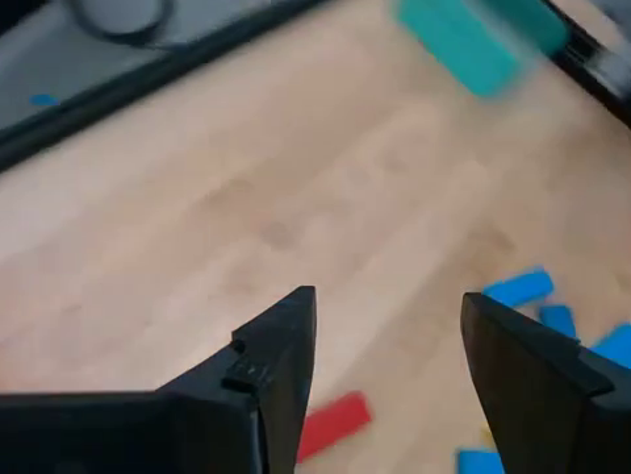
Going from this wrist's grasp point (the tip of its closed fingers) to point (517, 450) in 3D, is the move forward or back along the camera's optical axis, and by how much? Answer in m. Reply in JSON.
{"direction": "back", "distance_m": 0.032}

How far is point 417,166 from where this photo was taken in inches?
17.41

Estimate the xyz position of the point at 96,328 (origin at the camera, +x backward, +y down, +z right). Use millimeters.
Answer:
(-328, 67, -160)

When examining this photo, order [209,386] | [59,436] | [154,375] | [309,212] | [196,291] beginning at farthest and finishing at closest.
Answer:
[309,212] > [196,291] > [154,375] > [209,386] > [59,436]

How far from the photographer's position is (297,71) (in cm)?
46.6

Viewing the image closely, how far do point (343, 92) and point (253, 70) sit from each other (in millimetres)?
98

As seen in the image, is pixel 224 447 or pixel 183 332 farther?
pixel 183 332

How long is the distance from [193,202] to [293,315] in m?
0.313

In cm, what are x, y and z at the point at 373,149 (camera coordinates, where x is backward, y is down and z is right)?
(-44.1, -9.1, 6.2)

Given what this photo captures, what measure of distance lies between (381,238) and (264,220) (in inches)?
4.30

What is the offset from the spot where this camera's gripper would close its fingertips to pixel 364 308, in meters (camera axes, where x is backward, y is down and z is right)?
(-0.260, 0.042, 0.022)

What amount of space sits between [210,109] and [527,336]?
401mm

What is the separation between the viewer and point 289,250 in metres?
0.378

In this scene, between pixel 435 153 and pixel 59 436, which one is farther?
pixel 435 153

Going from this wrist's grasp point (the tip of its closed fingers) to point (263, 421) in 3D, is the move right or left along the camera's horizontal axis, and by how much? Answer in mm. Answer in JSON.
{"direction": "left", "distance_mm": 28}

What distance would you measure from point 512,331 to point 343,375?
279 mm

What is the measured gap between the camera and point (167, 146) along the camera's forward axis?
40.0 centimetres

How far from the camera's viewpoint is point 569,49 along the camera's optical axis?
0.558 metres

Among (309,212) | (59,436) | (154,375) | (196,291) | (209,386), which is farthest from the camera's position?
(309,212)

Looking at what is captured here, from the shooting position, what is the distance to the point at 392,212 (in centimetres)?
41.3

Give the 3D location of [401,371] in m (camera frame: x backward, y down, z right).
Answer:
(-0.350, 0.113, 0.072)

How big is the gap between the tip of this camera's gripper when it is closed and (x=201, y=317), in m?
0.263

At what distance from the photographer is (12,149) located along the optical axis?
1.184 feet

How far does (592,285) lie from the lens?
418 mm

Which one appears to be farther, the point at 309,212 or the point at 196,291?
the point at 309,212

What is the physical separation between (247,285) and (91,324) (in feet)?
0.379

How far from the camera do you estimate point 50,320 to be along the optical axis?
325mm
